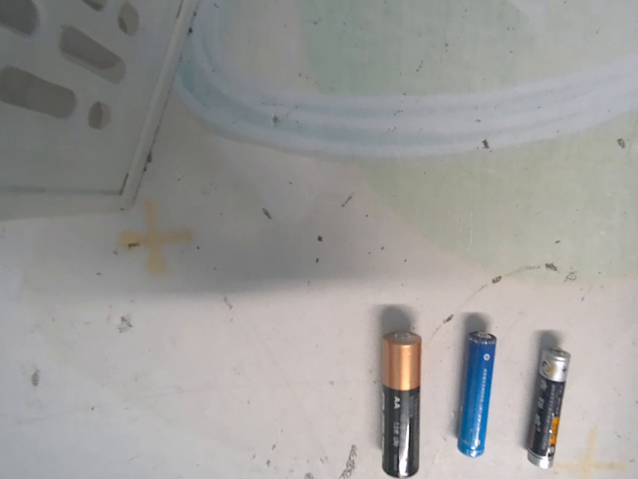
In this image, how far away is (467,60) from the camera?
0.445ft

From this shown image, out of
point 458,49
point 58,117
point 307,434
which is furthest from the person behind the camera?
point 307,434

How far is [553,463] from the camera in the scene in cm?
14.1

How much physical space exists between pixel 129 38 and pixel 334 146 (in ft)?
0.205

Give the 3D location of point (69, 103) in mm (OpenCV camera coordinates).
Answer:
(-57, -29, 108)

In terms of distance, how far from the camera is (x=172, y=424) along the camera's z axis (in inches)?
6.31

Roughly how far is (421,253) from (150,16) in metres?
0.105

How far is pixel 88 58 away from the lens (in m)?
0.109

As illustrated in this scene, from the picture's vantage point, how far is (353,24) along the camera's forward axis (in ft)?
0.452

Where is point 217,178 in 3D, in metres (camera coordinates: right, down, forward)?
(-0.033, -0.019, 0.148)

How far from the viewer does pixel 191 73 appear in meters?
0.144

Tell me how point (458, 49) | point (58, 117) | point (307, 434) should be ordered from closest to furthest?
point (58, 117) → point (458, 49) → point (307, 434)

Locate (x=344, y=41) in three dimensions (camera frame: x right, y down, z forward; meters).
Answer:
(0.009, -0.061, 0.139)

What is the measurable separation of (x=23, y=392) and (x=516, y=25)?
20.9 cm

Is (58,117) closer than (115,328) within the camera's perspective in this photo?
Yes

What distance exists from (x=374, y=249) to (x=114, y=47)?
3.57 inches

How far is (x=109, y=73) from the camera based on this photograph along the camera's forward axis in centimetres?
11.7

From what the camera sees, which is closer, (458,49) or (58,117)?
(58,117)

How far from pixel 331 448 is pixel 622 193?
141 mm

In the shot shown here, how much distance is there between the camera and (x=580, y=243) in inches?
5.47

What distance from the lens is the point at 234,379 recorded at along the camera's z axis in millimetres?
156

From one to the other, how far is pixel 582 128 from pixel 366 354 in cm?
10.9
